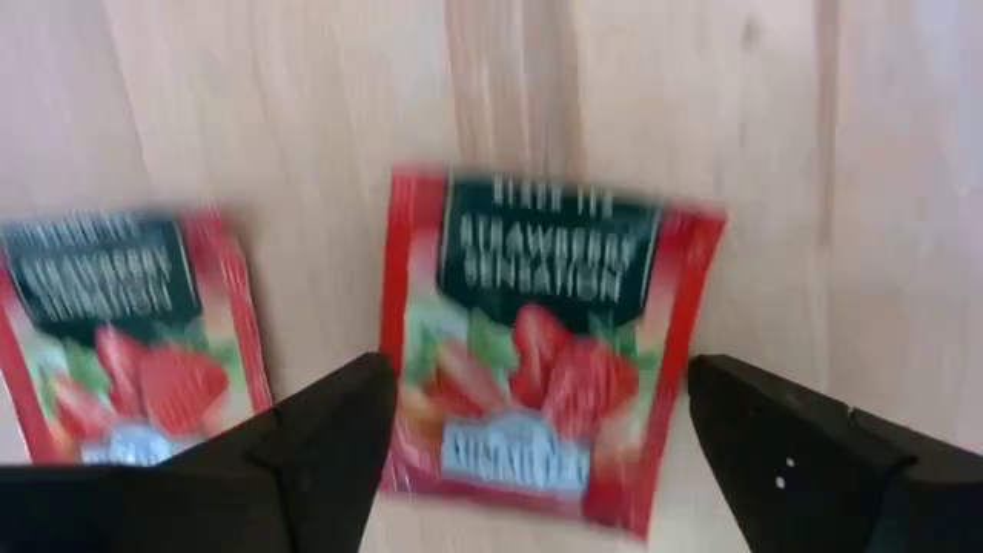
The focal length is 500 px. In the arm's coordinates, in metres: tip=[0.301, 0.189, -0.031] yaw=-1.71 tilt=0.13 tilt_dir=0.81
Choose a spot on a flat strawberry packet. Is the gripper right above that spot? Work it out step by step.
Flat strawberry packet: at (536, 346)
Going straight down, the gripper lands at: (543, 359)
Offset right in the picture ≈ -0.001 m
Offset up in the picture ≈ 0.009 m
Picture right, in the arm's axes = (cos(yaw), sin(yaw)) = (cos(-1.71), sin(-1.71)) = (-0.139, -0.990)
Picture up, in the arm's axes = (-sin(yaw), cos(yaw)) = (0.990, -0.139)
Move = offset right * picture right + offset up * picture up = -0.001 * (-0.139, -0.990) + 0.009 * (0.990, -0.139) = (0.009, 0.000) m
Target = tip + move = (0.301, 0.189) + (0.009, 0.000) = (0.310, 0.189) m
Distance to move = sqrt(0.009^2 + 0.000^2) = 0.009 m
Lined up (within 0.02 m)? 0.009 < 0.02, so yes
